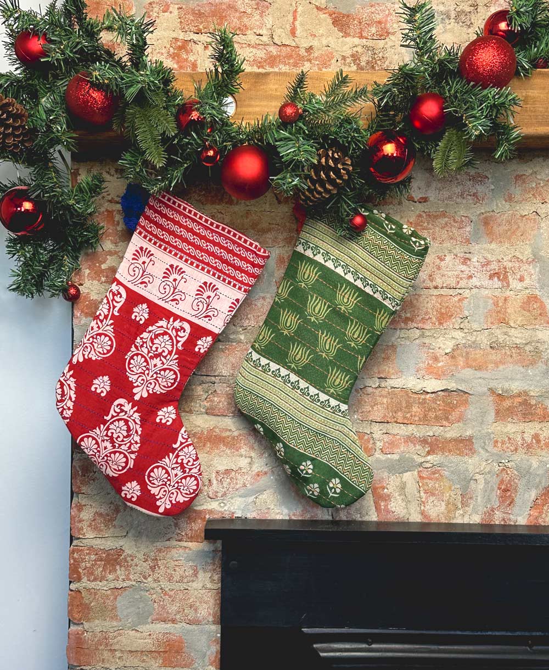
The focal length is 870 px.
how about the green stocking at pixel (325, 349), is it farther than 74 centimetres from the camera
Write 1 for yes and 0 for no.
1
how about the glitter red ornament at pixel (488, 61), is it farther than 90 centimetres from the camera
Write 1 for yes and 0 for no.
1
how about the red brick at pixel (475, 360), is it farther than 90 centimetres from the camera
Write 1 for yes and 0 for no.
1
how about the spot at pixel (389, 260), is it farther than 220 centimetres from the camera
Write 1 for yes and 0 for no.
0
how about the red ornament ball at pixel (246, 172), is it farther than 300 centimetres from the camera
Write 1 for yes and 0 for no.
0
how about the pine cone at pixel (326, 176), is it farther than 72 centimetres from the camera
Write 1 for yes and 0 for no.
1
